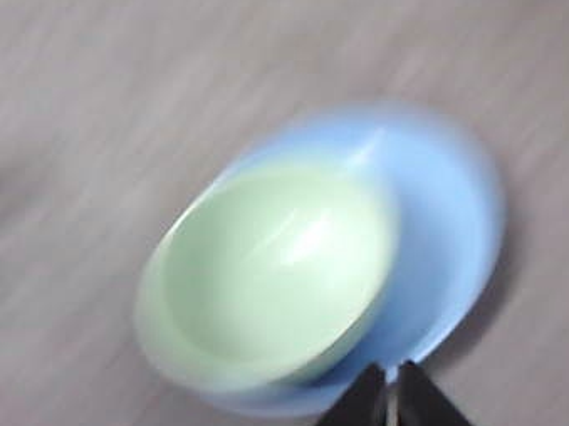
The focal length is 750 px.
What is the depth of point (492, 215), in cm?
46.5
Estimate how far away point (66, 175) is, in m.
0.564
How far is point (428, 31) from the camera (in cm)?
59.2
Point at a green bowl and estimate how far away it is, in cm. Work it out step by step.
Location: (261, 287)
Edge pixels: (221, 391), (307, 163)
Apparent size = √((307 − 221)² + (391 − 163)²) = 244 px
Physical size ≈ 13.8 cm
Distance = focal length × physical size / apparent size = 750 × 13.8 / 244 = 42.4 cm
